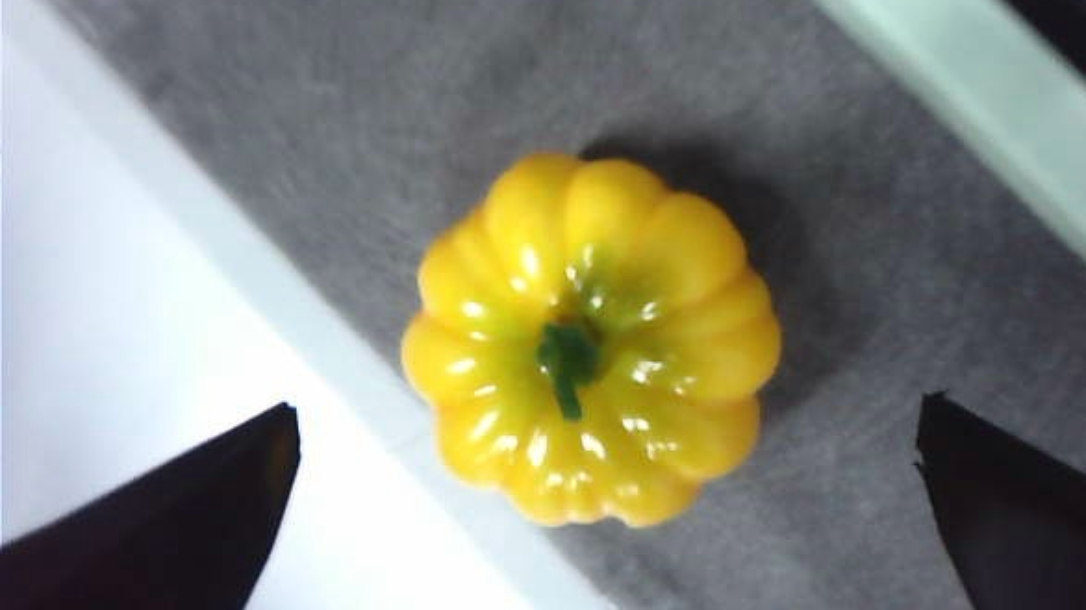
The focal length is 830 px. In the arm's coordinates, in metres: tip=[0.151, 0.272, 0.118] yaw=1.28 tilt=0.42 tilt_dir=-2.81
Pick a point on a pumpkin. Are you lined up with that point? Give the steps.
Pumpkin: pixel (590, 336)
Going straight down, the gripper lands at: (666, 368)
Gap right in the picture ≈ -0.016 m
Gap up in the picture ≈ 0.005 m
Picture right, in the arm's axes = (cos(yaw), sin(yaw)) = (cos(1.28), sin(1.28)) = (0.287, 0.958)
Picture up, in the arm's axes = (-sin(yaw), cos(yaw)) = (-0.958, 0.287)
Move = gap right × picture right + gap up × picture up = -0.016 × (0.287, 0.958) + 0.005 × (-0.958, 0.287) = (-0.009, -0.014) m
Target = tip + move = (0.151, 0.272) + (-0.009, -0.014) = (0.142, 0.258) m
Length of the move = √((-0.009)² + (-0.014)²) = 0.017 m
Lined up (within 0.02 m)? 0.017 < 0.02, so yes
